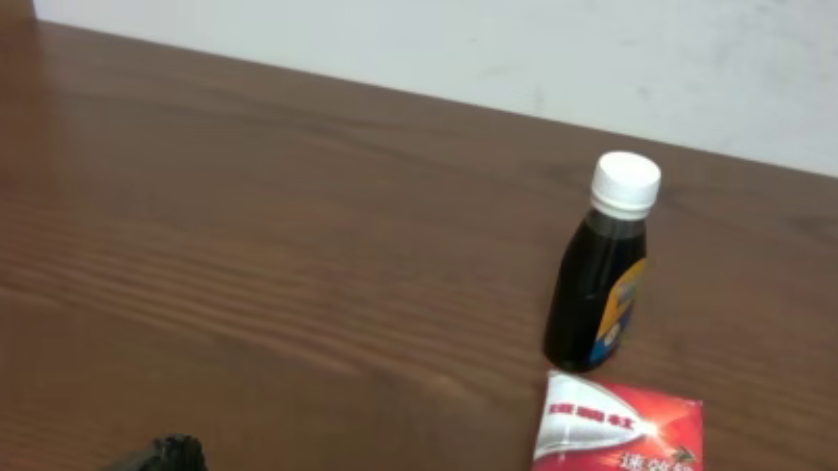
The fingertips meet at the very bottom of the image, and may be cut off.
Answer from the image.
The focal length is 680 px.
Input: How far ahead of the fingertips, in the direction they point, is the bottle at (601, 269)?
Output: 8.2 inches
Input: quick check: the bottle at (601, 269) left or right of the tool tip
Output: right
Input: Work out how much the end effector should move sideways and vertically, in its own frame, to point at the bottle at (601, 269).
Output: right: 1.6 inches, down: 3.4 inches
